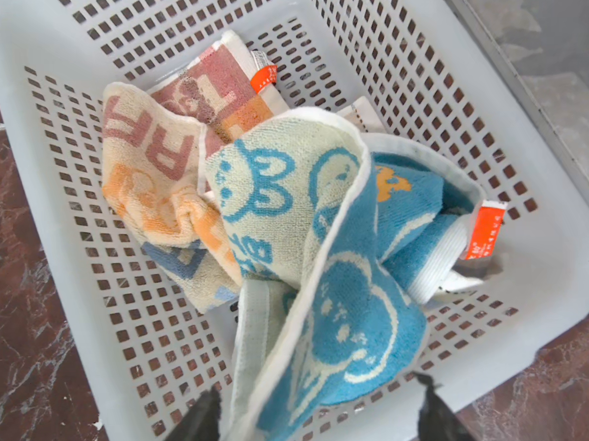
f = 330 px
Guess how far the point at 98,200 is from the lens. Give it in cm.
Roughly 23.6 centimetres from the viewpoint.
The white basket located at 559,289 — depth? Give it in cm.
It's 15.7 centimetres away.
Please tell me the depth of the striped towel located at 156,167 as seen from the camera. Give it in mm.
About 272 millimetres from the camera.
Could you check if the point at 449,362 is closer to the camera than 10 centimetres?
No.
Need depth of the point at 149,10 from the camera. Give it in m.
0.281 metres.
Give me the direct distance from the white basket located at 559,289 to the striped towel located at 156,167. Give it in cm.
Best guess: 27.7 centimetres.
